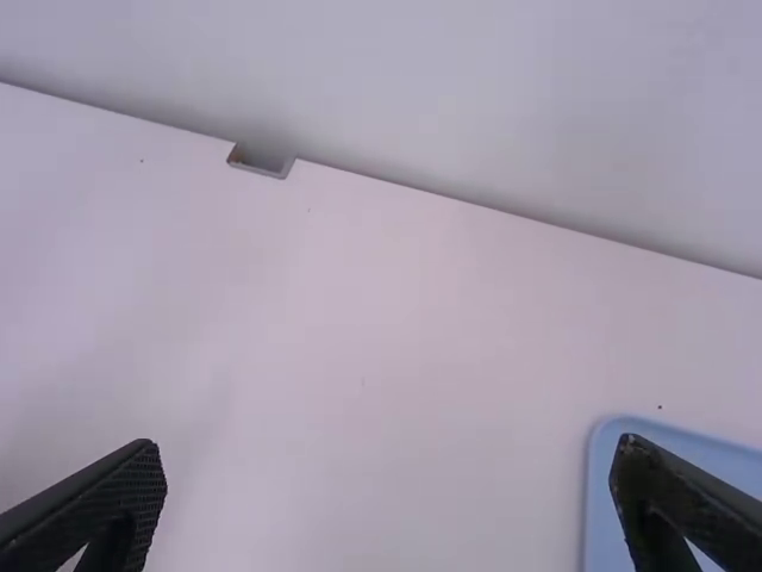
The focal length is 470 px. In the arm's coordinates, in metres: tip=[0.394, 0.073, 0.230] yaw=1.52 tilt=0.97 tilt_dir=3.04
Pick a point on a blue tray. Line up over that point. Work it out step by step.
Blue tray: at (736, 464)
Spot straight below the gripper: (356, 527)
Gap right in the image ≈ 0.304 m
Gap up in the image ≈ 0.045 m
Image right, in the arm's axes = (cos(yaw), sin(yaw)) = (cos(1.52), sin(1.52)) = (0.051, 0.999)
Image up, in the arm's axes = (-sin(yaw), cos(yaw)) = (-0.999, 0.051)
Move = gap right × image right + gap up × image up = 0.304 × (0.051, 0.999) + 0.045 × (-0.999, 0.051) = (-0.029, 0.306) m
New position = tip + move = (0.394, 0.073) + (-0.029, 0.306) = (0.365, 0.379) m
Length of the move = √((-0.029)² + 0.306²) = 0.307 m
Lined up already (within 0.02 m)? 0.307 ≥ 0.02, so no
